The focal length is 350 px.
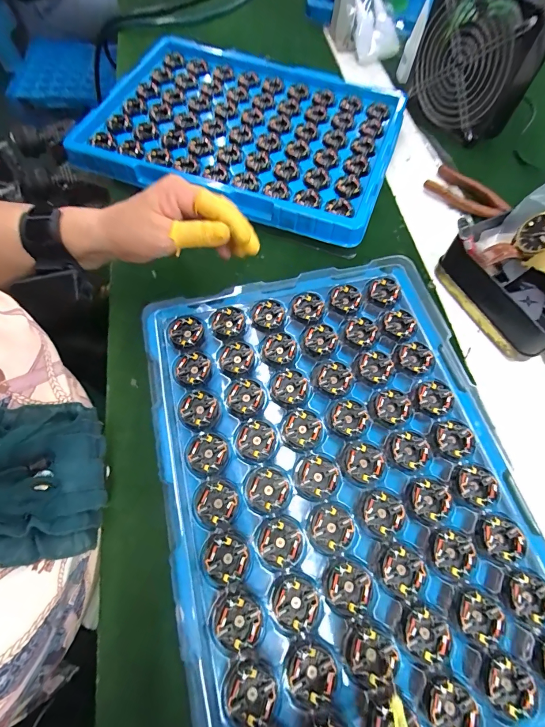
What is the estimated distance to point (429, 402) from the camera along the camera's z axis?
30.2 cm

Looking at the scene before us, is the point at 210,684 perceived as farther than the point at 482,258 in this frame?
No

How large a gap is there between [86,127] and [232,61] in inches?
9.26

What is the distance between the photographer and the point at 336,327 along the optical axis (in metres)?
0.331

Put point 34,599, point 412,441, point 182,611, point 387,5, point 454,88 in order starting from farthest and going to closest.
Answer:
point 387,5 → point 454,88 → point 412,441 → point 182,611 → point 34,599

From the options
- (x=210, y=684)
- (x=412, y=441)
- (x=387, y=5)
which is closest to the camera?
(x=210, y=684)

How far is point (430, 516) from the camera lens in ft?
0.866

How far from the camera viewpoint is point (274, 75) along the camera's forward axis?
49.3 centimetres

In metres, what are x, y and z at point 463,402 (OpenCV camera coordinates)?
(0.168, 0.034, 0.306)

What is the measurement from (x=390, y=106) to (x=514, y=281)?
0.984ft

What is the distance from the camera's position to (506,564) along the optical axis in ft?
0.823

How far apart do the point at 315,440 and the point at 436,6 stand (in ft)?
1.922

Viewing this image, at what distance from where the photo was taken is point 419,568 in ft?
0.812

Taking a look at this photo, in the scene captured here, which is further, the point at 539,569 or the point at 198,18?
the point at 198,18

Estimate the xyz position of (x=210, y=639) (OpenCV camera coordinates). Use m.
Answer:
(-0.041, 0.184, 0.233)

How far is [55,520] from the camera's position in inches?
8.61

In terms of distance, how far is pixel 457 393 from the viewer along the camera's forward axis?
30.8 centimetres

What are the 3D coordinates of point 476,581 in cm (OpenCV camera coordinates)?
(14.5, 15.5, 24.7)

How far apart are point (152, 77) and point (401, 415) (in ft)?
1.802

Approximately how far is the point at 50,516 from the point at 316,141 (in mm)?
481

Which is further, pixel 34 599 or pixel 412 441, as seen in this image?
pixel 412 441

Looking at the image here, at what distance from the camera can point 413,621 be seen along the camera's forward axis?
0.763ft

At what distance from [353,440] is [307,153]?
356 mm
